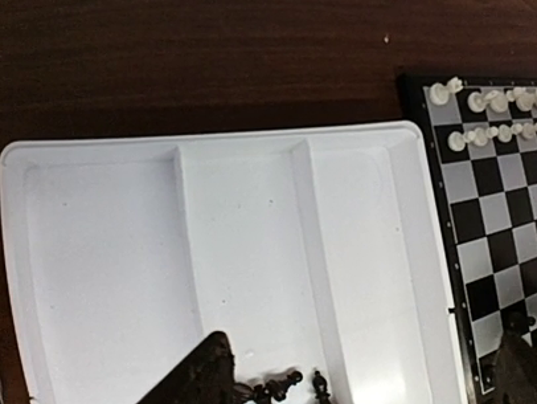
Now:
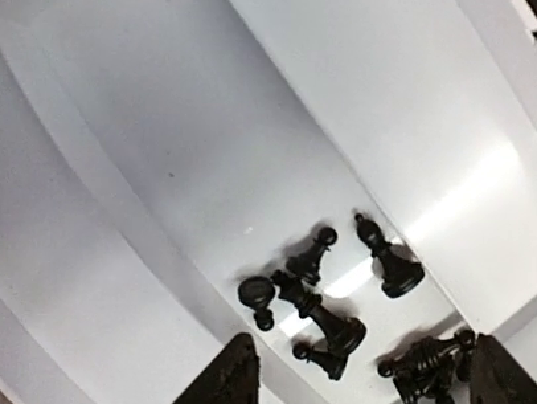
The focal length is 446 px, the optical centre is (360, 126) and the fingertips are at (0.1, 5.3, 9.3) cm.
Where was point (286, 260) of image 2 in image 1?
[266, 381]
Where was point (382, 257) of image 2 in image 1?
[322, 400]
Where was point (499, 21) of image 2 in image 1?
[433, 298]
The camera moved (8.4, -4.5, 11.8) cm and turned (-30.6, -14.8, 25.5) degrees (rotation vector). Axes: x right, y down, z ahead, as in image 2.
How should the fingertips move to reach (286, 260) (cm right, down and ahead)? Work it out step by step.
Same point in image 1: (266, 381)
Lens distortion: noticeable, but triangulation still works here
Without the rotation = (266, 381) rotated by (30.6, 14.8, -25.5) degrees = (440, 114)
Disparity in x = 440 - 286 = 154 px
Pixels from centre = 440 - 360 = 80 px
Depth = (focal length · move right - pixels from centre · move ahead) / disparity = (446 · 8.4 - 80 · 11.8) / 154 = (3746.4 - 944) / 154 = 2802.4 / 154 = 18.2 cm
Right of the camera ≈ -3.1 cm
Down from the camera ≈ 5.6 cm
From the fingertips = (right, down, depth) - fingertips = (-3.1, 5.6, 18.2) - (0.1, 5.3, 9.3) = (-3.2, 0.3, 8.9) cm
Would closing now pinch that exact spot? no
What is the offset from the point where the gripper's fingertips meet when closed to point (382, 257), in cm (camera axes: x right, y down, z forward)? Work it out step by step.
Same point in image 1: (322, 400)
Lens distortion: too large to triangulate
Depth ≈ 17.8 cm
Right of the camera ≈ 0.9 cm
Down from the camera ≈ 5.4 cm
From the fingertips = (right, down, depth) - fingertips = (0.9, 5.4, 17.8) - (0.1, 5.3, 9.3) = (0.8, 0.1, 8.5) cm
Would closing now pinch that exact spot? no
